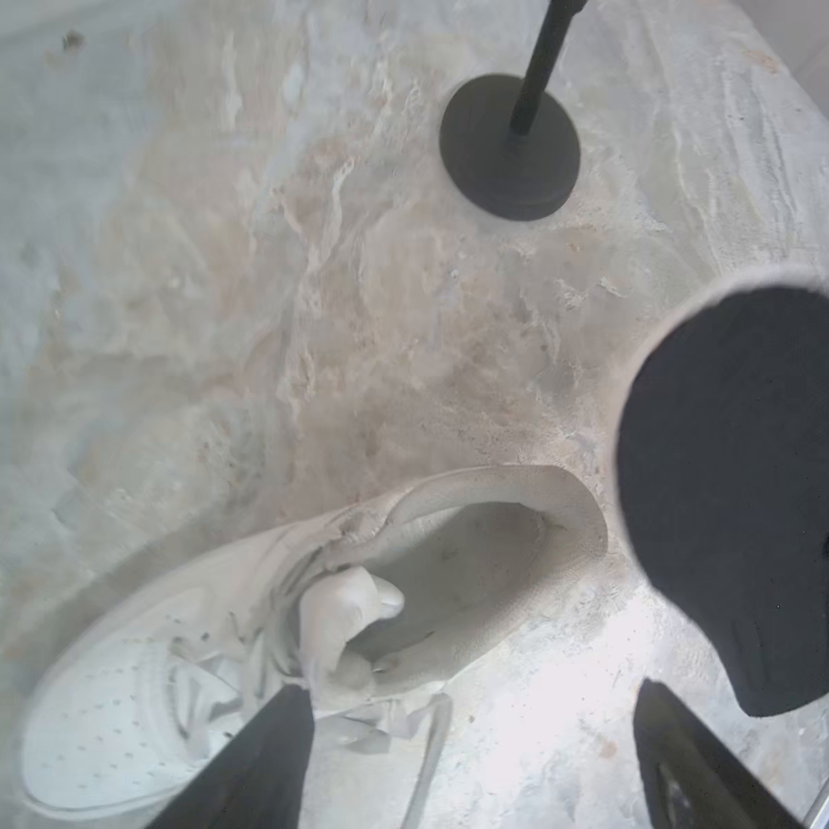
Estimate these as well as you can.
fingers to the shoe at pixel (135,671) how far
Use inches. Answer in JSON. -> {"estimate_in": 7.0}
